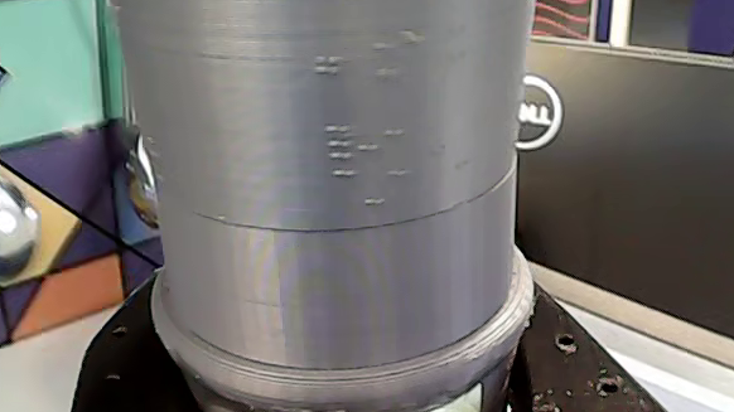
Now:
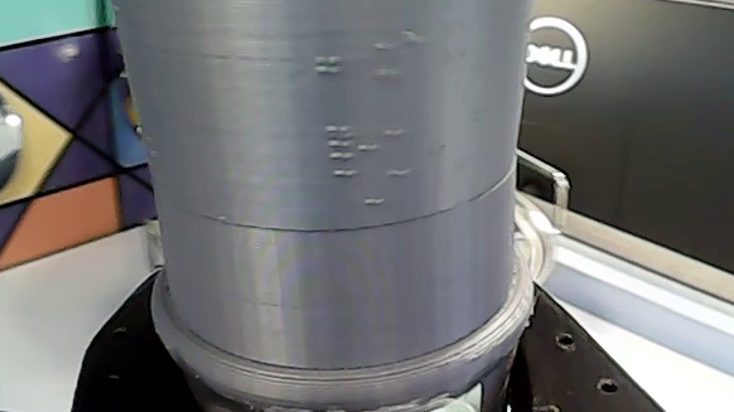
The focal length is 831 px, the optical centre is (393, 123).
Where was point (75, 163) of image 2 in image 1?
[83, 243]
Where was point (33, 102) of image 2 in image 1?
[46, 192]
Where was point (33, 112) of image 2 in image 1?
[46, 201]
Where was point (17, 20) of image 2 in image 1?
[31, 119]
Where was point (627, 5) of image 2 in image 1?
[603, 64]
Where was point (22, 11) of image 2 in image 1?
[35, 111]
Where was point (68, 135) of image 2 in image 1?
[77, 220]
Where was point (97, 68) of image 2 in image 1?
[103, 158]
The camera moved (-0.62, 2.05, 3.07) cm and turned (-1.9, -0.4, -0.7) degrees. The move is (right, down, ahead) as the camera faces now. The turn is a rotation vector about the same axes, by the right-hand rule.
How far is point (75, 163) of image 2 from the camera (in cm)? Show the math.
Same point in image 1: (83, 243)
Lens distortion: too large to triangulate
Estimated depth ≈ 28.1 cm
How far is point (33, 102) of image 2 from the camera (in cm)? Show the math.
Same point in image 1: (46, 192)
Lens distortion: too large to triangulate
Estimated depth ≈ 26.7 cm
